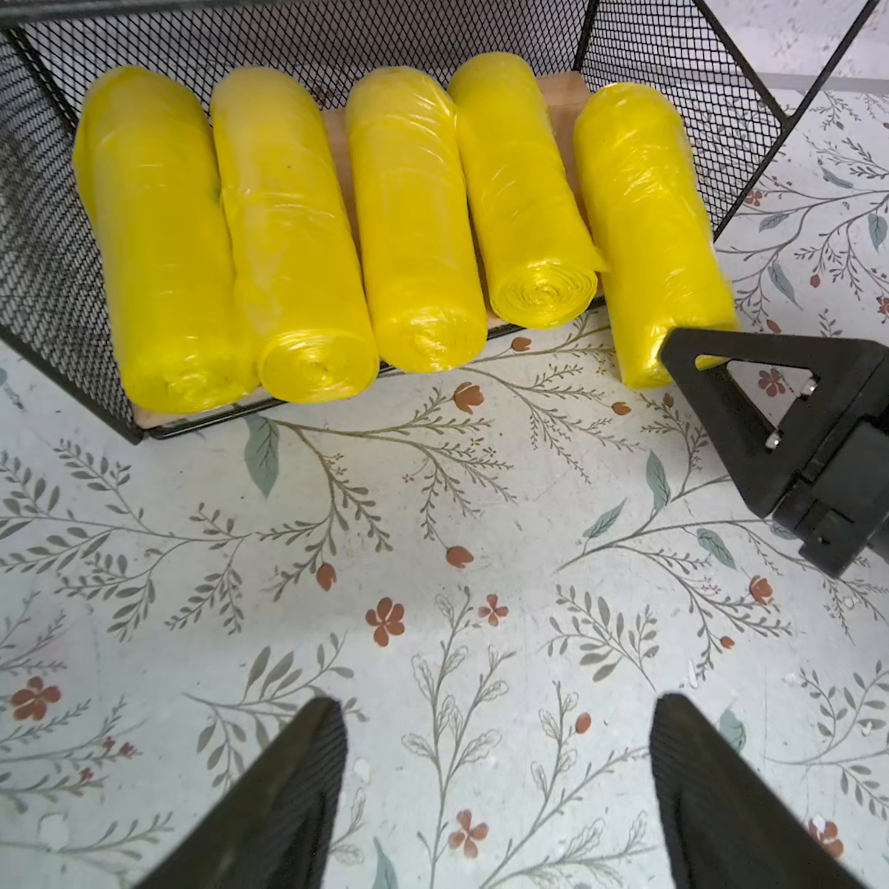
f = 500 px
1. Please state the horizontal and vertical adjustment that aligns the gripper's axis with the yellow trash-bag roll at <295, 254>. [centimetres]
Left 8.0 cm and up 6.2 cm.
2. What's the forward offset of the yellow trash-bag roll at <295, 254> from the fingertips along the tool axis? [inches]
5.2 in.
